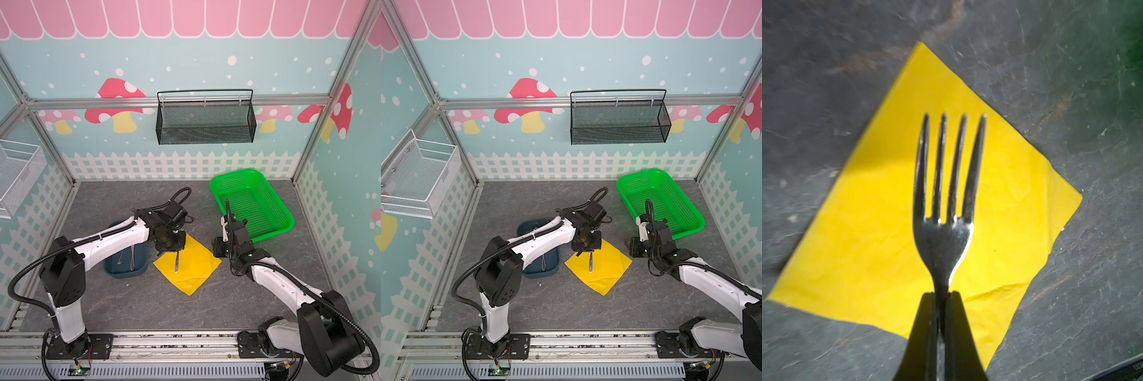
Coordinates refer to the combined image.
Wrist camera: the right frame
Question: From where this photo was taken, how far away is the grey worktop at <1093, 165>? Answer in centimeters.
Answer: The estimated depth of the grey worktop at <1093, 165> from the camera is 21.7 cm.

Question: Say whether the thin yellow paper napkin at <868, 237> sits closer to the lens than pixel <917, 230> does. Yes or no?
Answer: No

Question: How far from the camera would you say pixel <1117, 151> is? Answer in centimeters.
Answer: The camera is separated from pixel <1117, 151> by 22.1 cm.

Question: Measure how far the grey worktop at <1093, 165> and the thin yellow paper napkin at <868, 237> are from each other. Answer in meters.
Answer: Measured in 3D, the distance from the grey worktop at <1093, 165> to the thin yellow paper napkin at <868, 237> is 0.217 m.

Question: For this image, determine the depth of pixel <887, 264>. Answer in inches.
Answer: The distance from the camera to pixel <887, 264> is 6.9 in.

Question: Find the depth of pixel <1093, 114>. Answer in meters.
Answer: From the lens, pixel <1093, 114> is about 0.202 m away.

